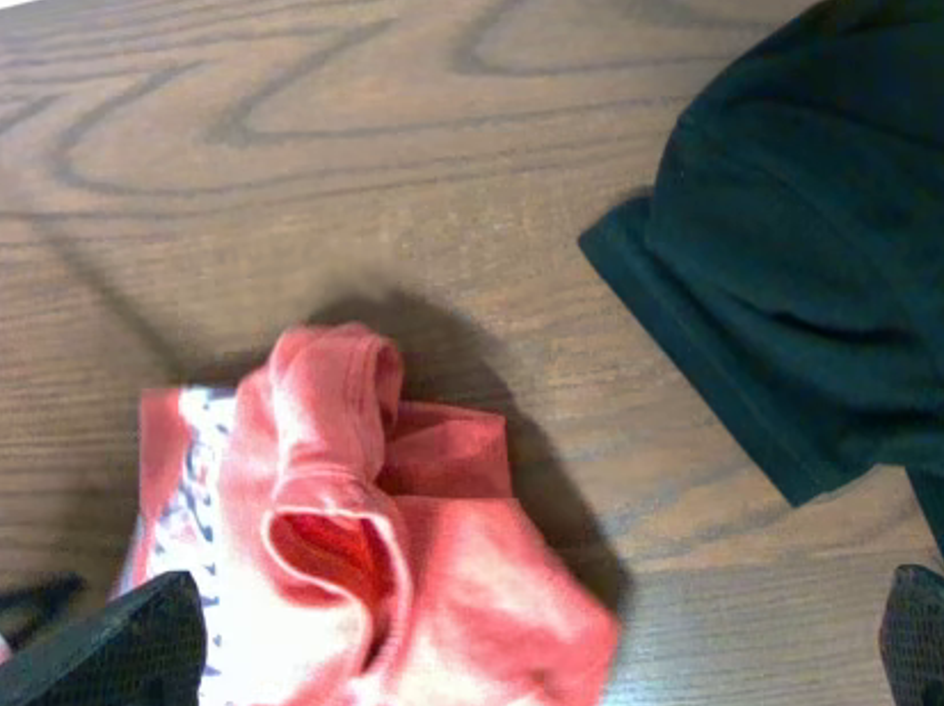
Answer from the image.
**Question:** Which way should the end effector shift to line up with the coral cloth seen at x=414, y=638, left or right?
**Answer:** Left

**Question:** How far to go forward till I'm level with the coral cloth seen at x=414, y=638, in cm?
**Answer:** 14.6 centimetres

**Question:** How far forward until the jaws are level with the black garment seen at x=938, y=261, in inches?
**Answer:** 8.7 inches

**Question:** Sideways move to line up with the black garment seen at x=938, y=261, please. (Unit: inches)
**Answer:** Right: 6.4 inches

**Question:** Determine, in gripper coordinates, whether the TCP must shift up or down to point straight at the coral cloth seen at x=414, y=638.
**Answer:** Down

